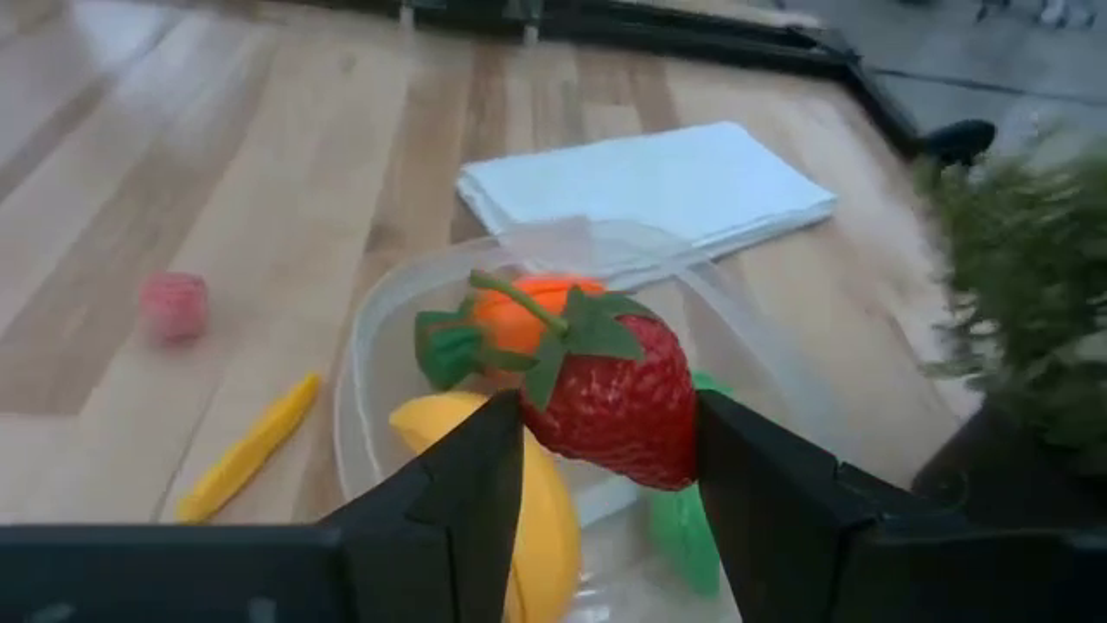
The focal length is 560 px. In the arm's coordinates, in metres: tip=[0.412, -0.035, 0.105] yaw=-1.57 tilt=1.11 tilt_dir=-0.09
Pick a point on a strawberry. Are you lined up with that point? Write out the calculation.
Strawberry: pixel (609, 395)
Spot straight below the gripper: (608, 413)
Offset right in the picture ≈ -0.004 m
Offset up in the picture ≈ -0.005 m, ignoring height (the point only appears above the landing spot because of the viewpoint)
Picture right, in the arm's axes = (cos(yaw), sin(yaw)) = (cos(-1.57), sin(-1.57)) = (0.001, -1.000)
Picture up, in the arm's axes = (-sin(yaw), cos(yaw)) = (1.000, 0.001)
Move = offset right * picture right + offset up * picture up = -0.004 * (0.001, -1.000) + (-0.005) * (1.000, 0.001) = (-0.005, 0.004) m
Target = tip + move = (0.412, -0.035) + (-0.005, 0.004) = (0.407, -0.031) m
Distance to move = sqrt((-0.005)^2 + 0.004^2) = 0.006 m
Lined up (within 0.02 m)? 0.006 < 0.02, so yes
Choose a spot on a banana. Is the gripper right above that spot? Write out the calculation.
Banana: pixel (428, 416)
Spot straight below the gripper: (608, 413)
Offset right in the picture ≈ -0.041 m
Offset up in the picture ≈ 0.049 m
Picture right, in the arm's axes = (cos(yaw), sin(yaw)) = (cos(-1.57), sin(-1.57)) = (0.001, -1.000)
Picture up, in the arm's axes = (-sin(yaw), cos(yaw)) = (1.000, 0.001)
Move = offset right * picture right + offset up * picture up = -0.041 * (0.001, -1.000) + 0.049 * (1.000, 0.001) = (0.049, 0.041) m
Target = tip + move = (0.412, -0.035) + (0.049, 0.041) = (0.461, 0.006) m
Distance to move = sqrt(0.049^2 + 0.041^2) = 0.064 m
Lined up (within 0.02 m)? 0.064 >= 0.02, so no
